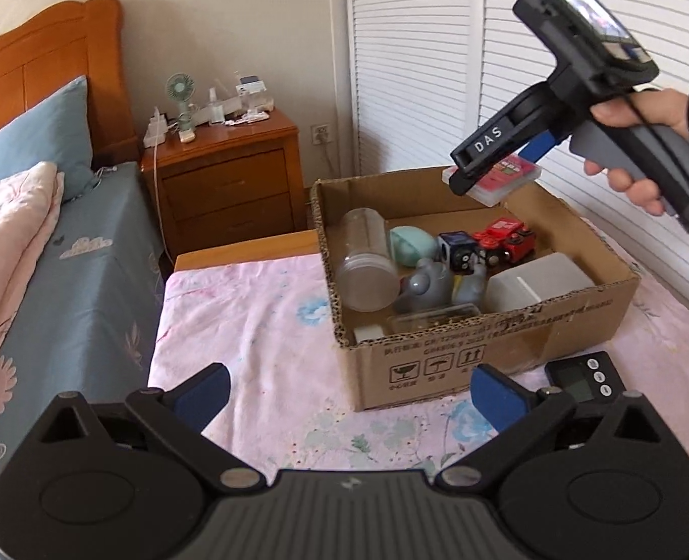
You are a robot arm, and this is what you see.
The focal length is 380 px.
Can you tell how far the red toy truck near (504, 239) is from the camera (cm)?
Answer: 34.8 cm or so.
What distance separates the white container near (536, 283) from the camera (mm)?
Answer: The white container near (536, 283) sits about 275 mm away.
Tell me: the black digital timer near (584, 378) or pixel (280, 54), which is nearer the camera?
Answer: That's the black digital timer near (584, 378).
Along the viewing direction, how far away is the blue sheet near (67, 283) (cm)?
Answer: That's 55.7 cm.
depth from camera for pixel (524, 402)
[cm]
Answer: Pixel (524, 402) sits about 9.5 cm away.
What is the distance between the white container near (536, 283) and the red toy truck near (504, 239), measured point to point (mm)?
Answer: I'd say 85 mm.
